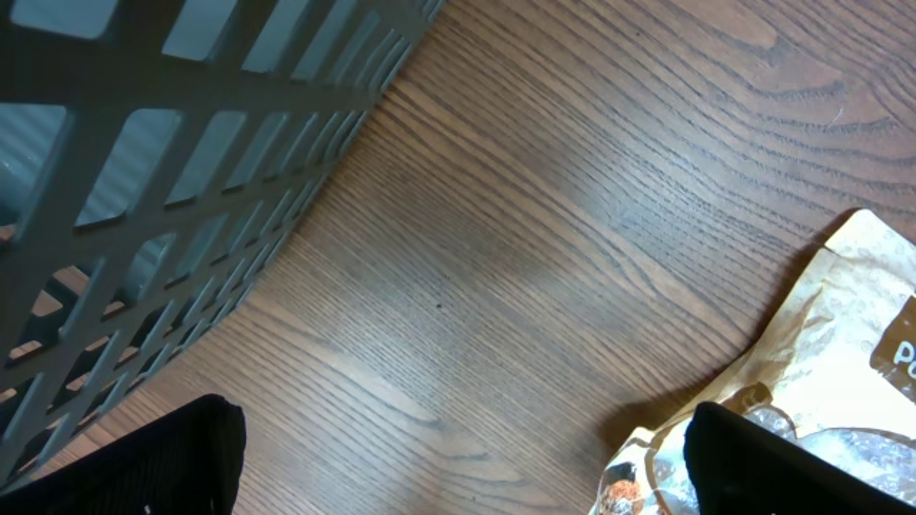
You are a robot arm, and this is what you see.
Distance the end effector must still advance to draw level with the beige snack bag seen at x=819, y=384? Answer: 11.0 cm
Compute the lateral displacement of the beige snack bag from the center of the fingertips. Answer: Right: 18.2 cm
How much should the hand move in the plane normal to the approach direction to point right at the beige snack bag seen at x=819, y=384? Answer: Right: 18.2 cm; down: 8.6 cm
